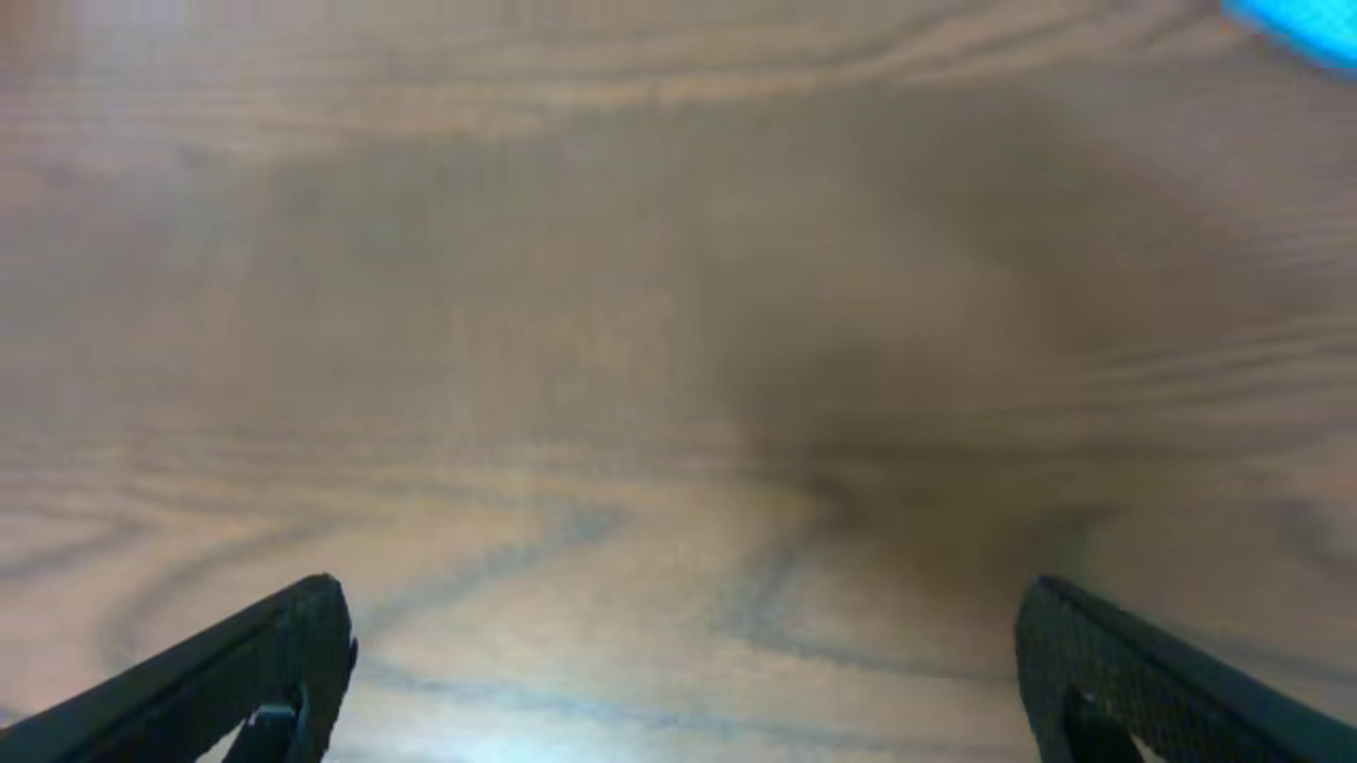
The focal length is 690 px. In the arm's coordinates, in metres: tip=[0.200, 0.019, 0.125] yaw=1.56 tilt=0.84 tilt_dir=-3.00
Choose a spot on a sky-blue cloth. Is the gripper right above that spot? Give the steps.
Sky-blue cloth: at (1317, 41)
Where the gripper would land: (745, 651)
Offset right in the picture ≈ 0.226 m
Offset up in the picture ≈ 0.218 m
Picture right, in the arm's axes = (cos(yaw), sin(yaw)) = (cos(1.56), sin(1.56)) = (0.011, 1.000)
Picture up, in the arm's axes = (-sin(yaw), cos(yaw)) = (-1.000, 0.011)
Move = offset right × picture right + offset up × picture up = 0.226 × (0.011, 1.000) + 0.218 × (-1.000, 0.011) = (-0.216, 0.228) m
Target = tip + move = (0.200, 0.019) + (-0.216, 0.228) = (-0.016, 0.247) m
Distance to move = √((-0.216)² + 0.228²) = 0.314 m
Lined up (within 0.02 m)? 0.314 ≥ 0.02, so no
